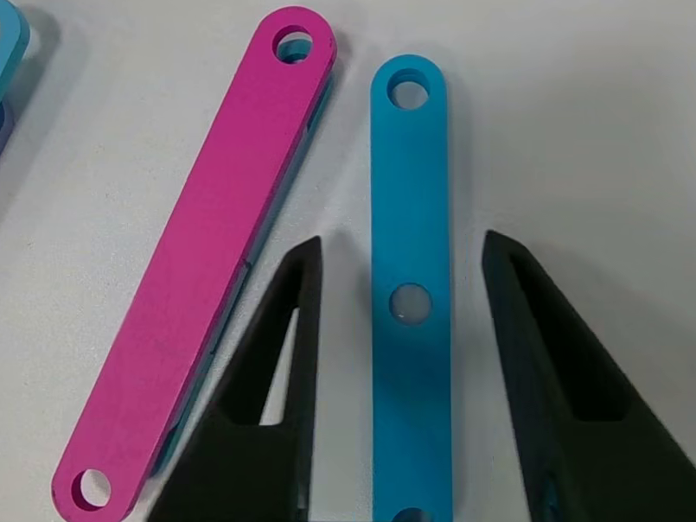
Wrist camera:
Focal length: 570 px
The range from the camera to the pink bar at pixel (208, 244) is 13.0 centimeters.
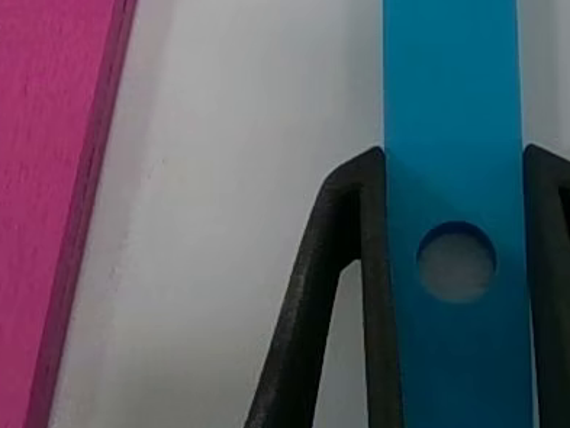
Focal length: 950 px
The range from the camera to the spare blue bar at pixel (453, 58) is 12.2 centimeters.
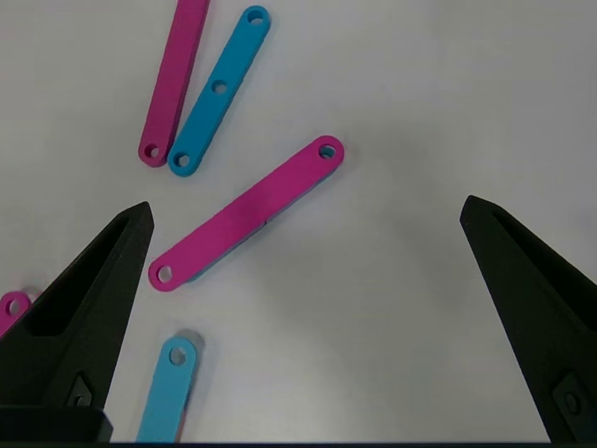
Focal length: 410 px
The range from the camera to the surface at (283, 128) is 24.4 centimeters.
